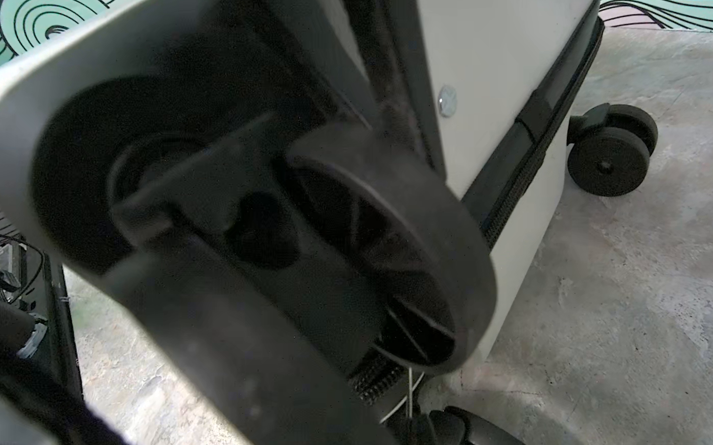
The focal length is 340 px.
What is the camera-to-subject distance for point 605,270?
0.229 meters

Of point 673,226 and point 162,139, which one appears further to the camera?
point 673,226

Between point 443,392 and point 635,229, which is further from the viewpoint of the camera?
point 635,229

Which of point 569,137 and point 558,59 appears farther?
point 569,137

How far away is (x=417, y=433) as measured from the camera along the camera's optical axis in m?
0.082

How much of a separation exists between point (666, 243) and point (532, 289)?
102 mm

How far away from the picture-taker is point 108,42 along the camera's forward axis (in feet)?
0.245

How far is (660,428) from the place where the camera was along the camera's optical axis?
0.165 meters

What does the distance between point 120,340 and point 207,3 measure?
14.63 inches

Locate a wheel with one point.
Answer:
[379, 231]

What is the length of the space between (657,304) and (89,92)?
0.290 meters

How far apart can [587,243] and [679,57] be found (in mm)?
283

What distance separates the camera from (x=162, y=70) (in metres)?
0.076

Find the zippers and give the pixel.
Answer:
[518,183]

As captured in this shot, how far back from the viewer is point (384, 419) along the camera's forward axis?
169 millimetres

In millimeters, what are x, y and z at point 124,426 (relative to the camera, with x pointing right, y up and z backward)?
(-182, -153, -292)

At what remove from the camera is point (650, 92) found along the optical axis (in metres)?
0.333

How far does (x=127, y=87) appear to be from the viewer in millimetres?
73

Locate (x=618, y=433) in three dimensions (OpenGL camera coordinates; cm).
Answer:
(14.6, -11.0, -17.0)
